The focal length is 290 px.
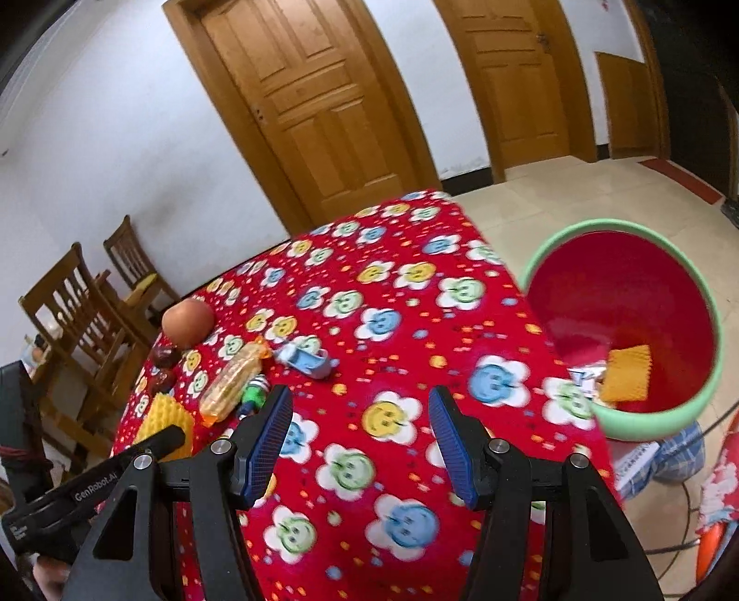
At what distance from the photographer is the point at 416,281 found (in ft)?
0.83

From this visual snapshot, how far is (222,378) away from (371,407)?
0.14 meters

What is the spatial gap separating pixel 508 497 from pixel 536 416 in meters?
0.11

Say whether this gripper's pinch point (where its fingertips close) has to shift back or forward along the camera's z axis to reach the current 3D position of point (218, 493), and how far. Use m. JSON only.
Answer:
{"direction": "back", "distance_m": 0.075}

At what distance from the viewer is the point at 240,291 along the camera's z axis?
395 mm

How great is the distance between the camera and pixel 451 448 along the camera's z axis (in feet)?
0.27

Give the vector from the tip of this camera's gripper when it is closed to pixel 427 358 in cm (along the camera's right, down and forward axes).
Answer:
(4.5, -0.7, 6.8)

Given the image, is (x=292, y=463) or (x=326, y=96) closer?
(x=292, y=463)

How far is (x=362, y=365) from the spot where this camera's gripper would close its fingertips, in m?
0.09

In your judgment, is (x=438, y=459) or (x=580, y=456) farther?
(x=438, y=459)

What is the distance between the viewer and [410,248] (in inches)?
11.65

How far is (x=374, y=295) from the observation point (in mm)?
268

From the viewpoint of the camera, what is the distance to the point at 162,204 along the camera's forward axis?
4.599ft

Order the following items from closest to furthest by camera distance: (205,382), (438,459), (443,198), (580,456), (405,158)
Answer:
(580,456) → (438,459) → (205,382) → (443,198) → (405,158)

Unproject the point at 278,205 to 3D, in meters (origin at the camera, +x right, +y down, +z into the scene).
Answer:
(-0.511, -0.671, 1.578)

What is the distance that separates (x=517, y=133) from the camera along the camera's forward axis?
1.46 m

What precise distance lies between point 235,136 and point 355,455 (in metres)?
1.67

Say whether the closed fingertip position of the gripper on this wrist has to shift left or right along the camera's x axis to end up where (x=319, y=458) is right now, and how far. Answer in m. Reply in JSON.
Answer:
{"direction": "left", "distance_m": 0.031}

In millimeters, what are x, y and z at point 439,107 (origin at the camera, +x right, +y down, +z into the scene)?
(418, -1138, 1215)

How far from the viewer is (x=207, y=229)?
1589 millimetres

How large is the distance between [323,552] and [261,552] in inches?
1.86

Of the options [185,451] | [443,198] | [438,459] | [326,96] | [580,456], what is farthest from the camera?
[326,96]

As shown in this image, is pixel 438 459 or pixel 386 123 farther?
pixel 386 123

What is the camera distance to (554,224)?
1.08 m

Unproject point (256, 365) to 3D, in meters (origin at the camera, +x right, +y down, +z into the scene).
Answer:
(-0.097, 0.044, 0.243)

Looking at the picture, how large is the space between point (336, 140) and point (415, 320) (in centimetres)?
170.8

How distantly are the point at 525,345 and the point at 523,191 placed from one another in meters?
1.64
